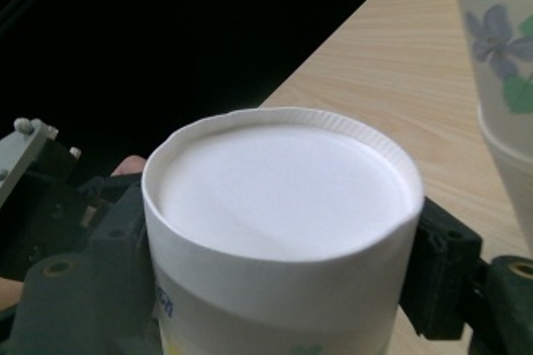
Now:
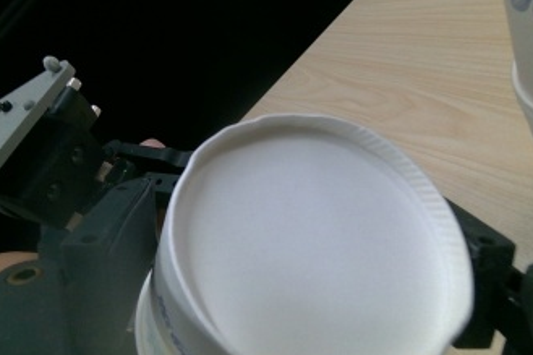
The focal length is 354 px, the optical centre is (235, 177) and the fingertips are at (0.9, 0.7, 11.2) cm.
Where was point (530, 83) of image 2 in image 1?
[491, 122]
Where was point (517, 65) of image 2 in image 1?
[481, 105]
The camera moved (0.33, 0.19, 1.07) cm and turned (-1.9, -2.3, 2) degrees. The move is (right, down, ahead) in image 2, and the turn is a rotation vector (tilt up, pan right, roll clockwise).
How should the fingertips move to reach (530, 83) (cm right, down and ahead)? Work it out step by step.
Match in image 1: (491, 122)
Lens distortion: small
Without the rotation = (491, 122) rotated by (1.9, 2.3, -2) degrees = (513, 99)
Parallax in x = 513 - 530 = -17 px
Pixels from centre = 513 - 235 = 278 px
Depth = (focal length * move right - pixels from centre * move ahead) / parallax = (354 * 0.33 - 278 * 1.07) / (-17) = (116.82 - 297.46) / (-17) = -180.64 / (-17) = 10.6 cm
Right of the camera = (x - centre x) * depth / focal length = (530 - 235) * 10.6 / 354 = 8.8 cm
Down from the camera = (y - centre y) * depth / focal length = (83 - 177) * 10.6 / 354 = -2.8 cm
Offset = (right, down, depth) - fingertips = (8.8, -2.8, 10.6) - (0.9, 0.7, 11.2) = (7.9, -3.5, -0.6) cm
Would the fingertips close on that exact spot? no
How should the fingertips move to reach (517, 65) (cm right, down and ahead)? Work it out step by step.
Match in image 1: (481, 105)
Lens distortion: small
Without the rotation = (481, 105) rotated by (1.9, 2.3, -2) degrees = (502, 81)
Parallax in y = 81 - 65 = 16 px
Pixels from centre = 81 - 177 = -96 px
Depth = (focal length * move down - pixels from centre * move ahead) / parallax = (354 * 0.19 - (-96) * 1.07) / 16 = (67.26 - (-102.72)) / 16 = 169.98 / 16 = 10.6 cm
Right of the camera = (x - centre x) * depth / focal length = (517 - 235) * 10.6 / 354 = 8.4 cm
Down from the camera = (y - centre y) * depth / focal length = (65 - 177) * 10.6 / 354 = -3.4 cm
Offset = (right, down, depth) - fingertips = (8.4, -3.4, 10.6) - (0.9, 0.7, 11.2) = (7.5, -4.1, -0.6) cm
Would the fingertips close on that exact spot? no
